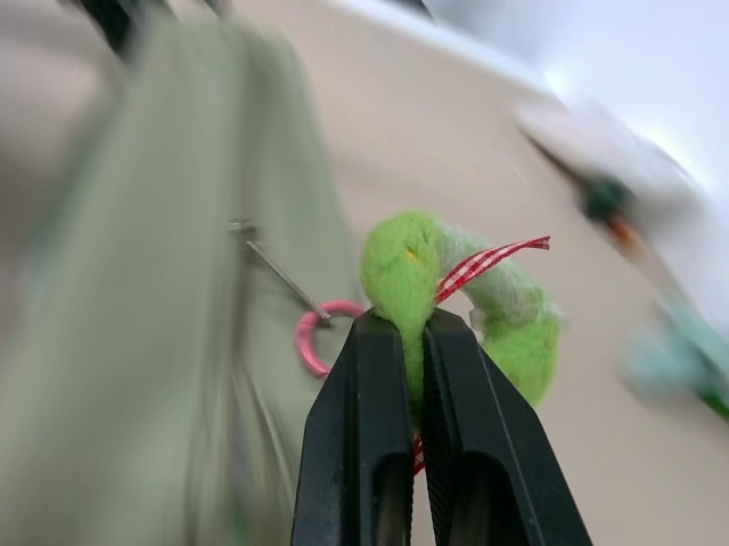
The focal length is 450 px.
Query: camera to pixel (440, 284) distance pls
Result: 9.1 cm
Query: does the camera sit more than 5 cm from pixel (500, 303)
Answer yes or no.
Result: Yes
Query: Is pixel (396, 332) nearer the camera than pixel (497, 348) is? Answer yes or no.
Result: Yes
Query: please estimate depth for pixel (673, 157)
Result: 59.8 cm
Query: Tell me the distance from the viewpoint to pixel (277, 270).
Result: 20.6 cm
